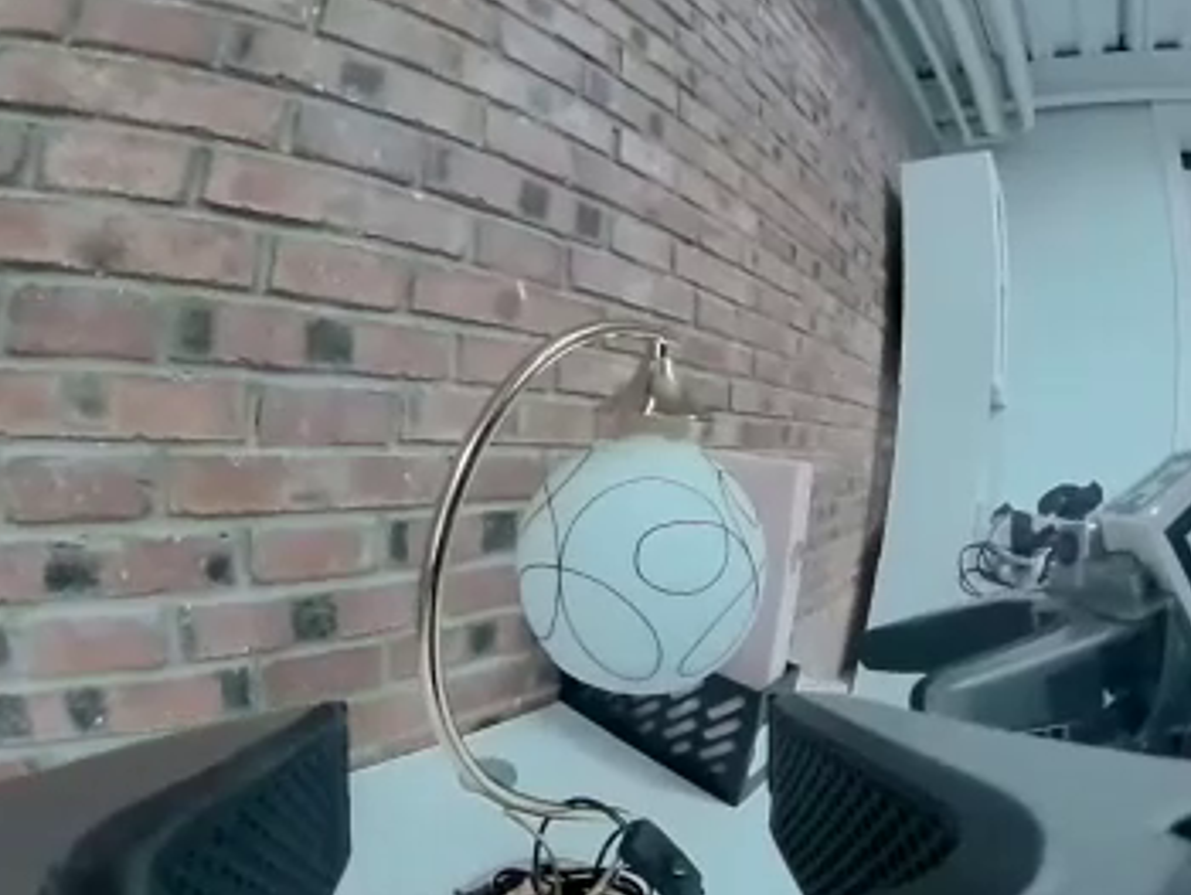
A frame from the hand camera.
1. the globe how wide
Answer in mm. Tell me briefly.
Around 114 millimeters across.
